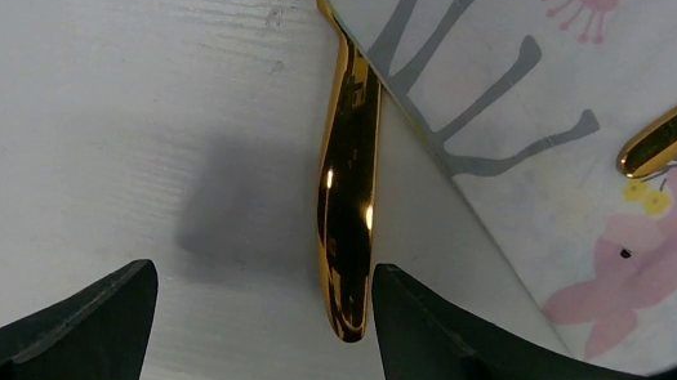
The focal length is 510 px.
Q1. left/right distance from the fingertips to the gold knife seen at <346, 195>
A1. right: 2.4 cm

Q2. How far in the gripper's pointing direction does the gold knife seen at <346, 195> lie beyond the fingertips?
A2. 1.6 cm

